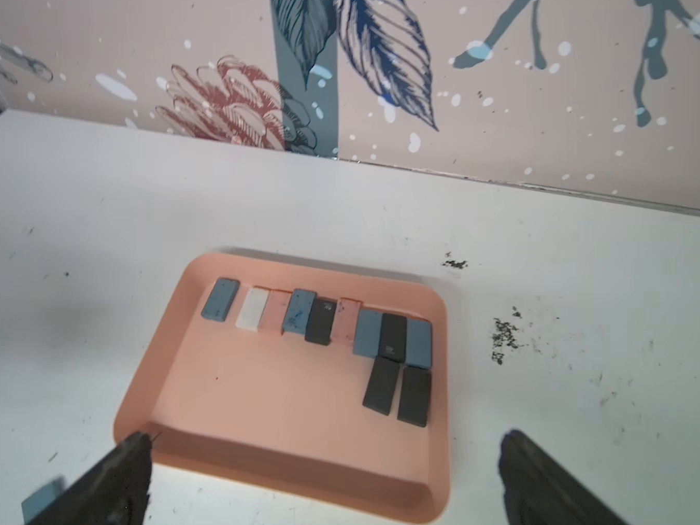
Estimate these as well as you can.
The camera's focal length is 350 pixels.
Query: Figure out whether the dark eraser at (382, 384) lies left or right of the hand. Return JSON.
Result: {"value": "right"}
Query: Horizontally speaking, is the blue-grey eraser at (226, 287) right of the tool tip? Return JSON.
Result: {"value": false}
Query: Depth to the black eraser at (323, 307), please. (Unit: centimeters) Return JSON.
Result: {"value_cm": 37.1}
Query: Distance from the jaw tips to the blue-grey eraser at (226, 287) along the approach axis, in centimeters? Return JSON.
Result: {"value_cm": 26.7}
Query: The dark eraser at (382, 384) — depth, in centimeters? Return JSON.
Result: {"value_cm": 32.5}
